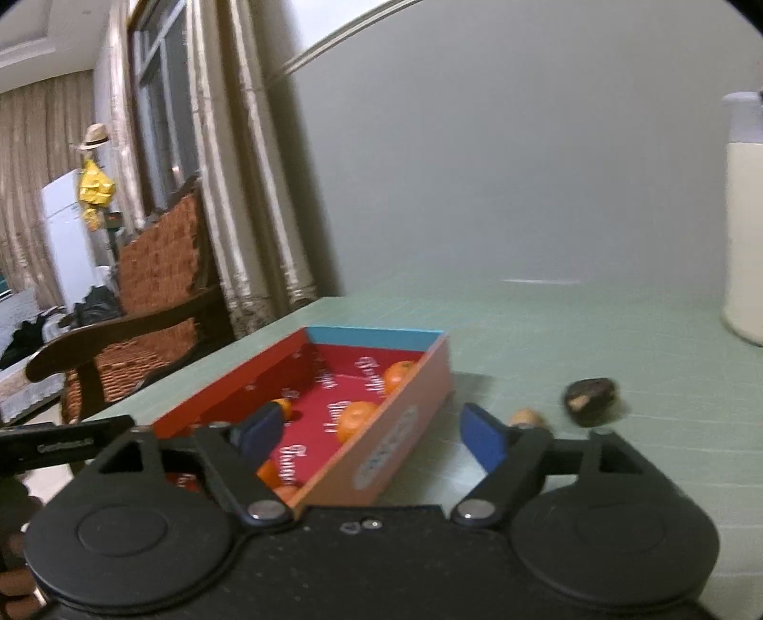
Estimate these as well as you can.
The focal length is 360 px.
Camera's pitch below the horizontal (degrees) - 18 deg
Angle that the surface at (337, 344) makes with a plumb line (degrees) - 4 deg
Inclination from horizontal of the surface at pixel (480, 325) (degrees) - 0 deg
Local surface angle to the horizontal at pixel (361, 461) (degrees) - 88 deg
